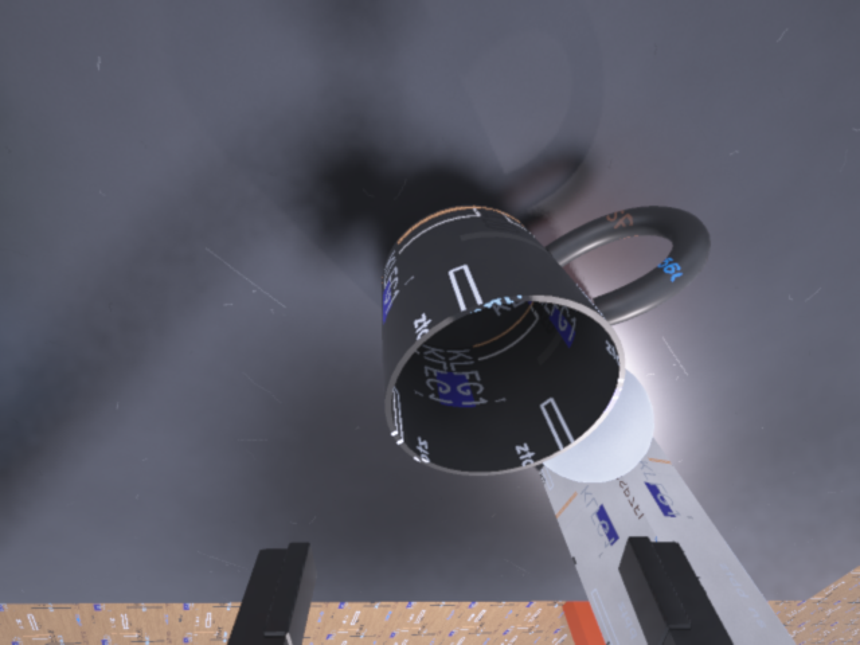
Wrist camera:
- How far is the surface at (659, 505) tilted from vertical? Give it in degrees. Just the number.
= 0
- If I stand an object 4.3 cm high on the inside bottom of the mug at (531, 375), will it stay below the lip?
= Yes
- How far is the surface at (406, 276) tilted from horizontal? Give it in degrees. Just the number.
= 88
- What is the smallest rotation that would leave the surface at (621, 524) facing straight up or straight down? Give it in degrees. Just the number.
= 90
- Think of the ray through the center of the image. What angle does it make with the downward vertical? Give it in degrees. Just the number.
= 36
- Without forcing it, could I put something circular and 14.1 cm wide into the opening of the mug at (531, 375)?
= No
